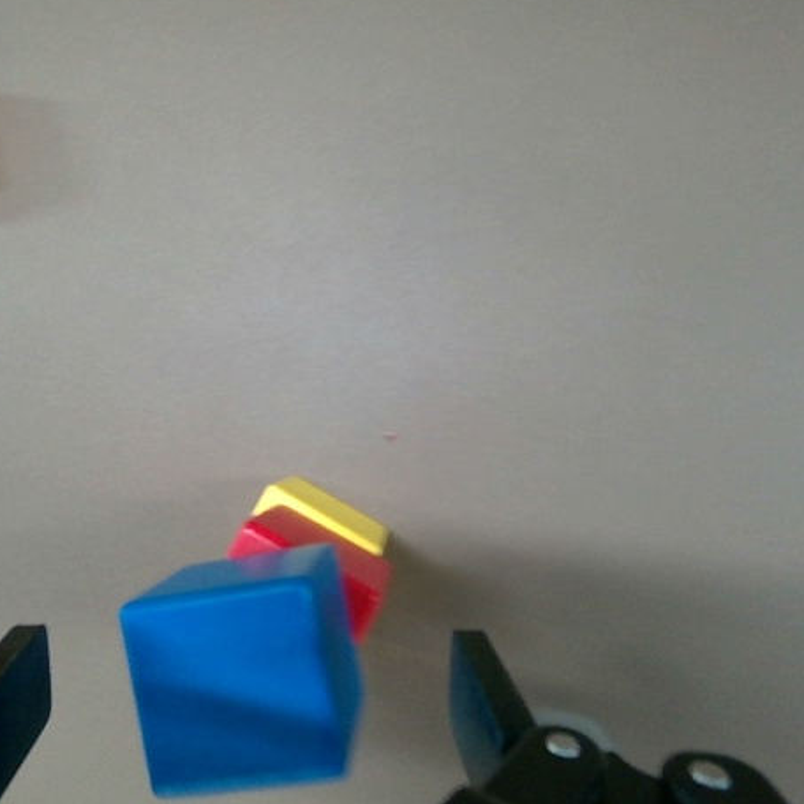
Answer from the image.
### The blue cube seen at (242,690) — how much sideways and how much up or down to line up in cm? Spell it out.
left zero centimetres, down one centimetre

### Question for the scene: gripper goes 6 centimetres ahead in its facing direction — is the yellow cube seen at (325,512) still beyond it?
yep

